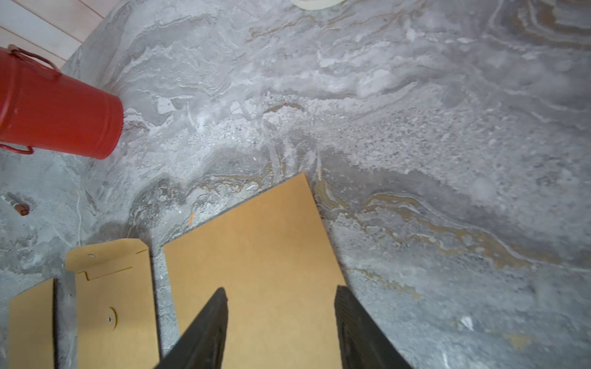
How much should the hand move in the plane normal to the approach direction to point right at the red bucket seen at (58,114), in inches?
Answer: Left: 10.1 inches and up: 1.9 inches.
The red bucket is how far from the camera, in inches?
Answer: Around 9.2 inches.
